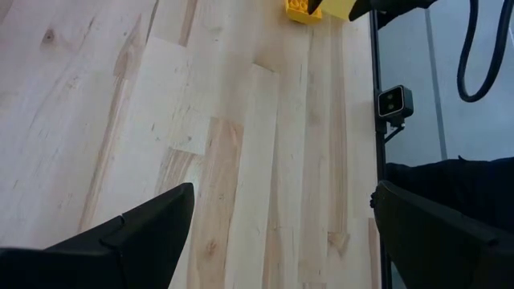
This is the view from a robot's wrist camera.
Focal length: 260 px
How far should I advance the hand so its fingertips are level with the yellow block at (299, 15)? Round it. ~0.35 metres
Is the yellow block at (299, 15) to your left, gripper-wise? No
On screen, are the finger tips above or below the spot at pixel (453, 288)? Above
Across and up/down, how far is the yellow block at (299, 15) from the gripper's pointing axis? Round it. Right by 0.05 metres, up by 0.11 metres
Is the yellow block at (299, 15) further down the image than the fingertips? No
